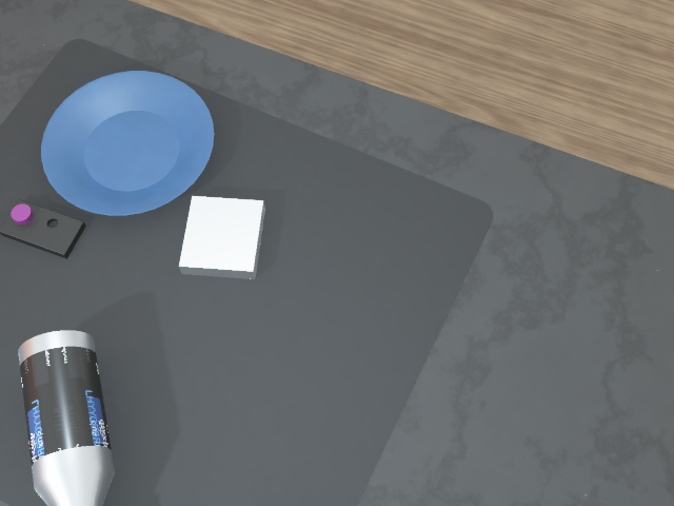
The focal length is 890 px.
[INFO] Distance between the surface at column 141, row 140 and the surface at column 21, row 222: 14 centimeters
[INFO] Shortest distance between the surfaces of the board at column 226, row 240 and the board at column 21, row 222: 10 centimeters
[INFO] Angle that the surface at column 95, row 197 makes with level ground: 28 deg
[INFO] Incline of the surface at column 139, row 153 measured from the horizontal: 0 deg
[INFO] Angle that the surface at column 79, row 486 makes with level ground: 35 deg
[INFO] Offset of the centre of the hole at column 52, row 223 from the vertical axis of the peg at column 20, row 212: 3 centimeters
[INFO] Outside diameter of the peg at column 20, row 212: 2 centimeters
